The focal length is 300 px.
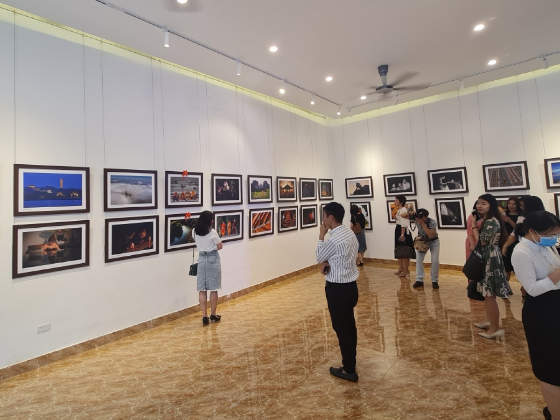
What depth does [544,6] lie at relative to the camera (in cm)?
565

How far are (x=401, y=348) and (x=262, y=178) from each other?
5.68 meters

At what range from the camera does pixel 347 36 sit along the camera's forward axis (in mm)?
6009

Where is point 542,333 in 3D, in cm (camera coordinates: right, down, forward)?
(229, 109, 288)

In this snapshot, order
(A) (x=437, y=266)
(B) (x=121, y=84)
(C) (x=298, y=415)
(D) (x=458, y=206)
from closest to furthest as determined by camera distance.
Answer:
1. (C) (x=298, y=415)
2. (B) (x=121, y=84)
3. (A) (x=437, y=266)
4. (D) (x=458, y=206)

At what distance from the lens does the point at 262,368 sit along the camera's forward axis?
430cm

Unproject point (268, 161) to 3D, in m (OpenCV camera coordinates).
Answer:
(-0.40, -1.52, 9.33)

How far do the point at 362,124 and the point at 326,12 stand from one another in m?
7.19

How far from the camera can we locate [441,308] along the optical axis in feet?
21.8

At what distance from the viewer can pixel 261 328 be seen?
19.0 ft

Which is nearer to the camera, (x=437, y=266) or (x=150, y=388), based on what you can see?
(x=150, y=388)

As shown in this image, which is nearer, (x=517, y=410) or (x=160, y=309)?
(x=517, y=410)

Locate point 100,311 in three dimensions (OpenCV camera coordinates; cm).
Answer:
(-328, 184, 514)

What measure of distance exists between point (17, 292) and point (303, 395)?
445cm

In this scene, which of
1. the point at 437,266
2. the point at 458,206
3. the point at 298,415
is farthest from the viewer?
the point at 458,206

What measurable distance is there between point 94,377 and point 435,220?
1032cm

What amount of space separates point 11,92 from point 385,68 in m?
7.62

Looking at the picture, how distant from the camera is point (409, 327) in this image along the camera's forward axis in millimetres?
5687

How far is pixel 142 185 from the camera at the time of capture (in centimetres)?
588

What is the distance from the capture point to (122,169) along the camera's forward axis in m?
5.57

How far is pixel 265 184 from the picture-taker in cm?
908

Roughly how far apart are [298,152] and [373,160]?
3.06 metres
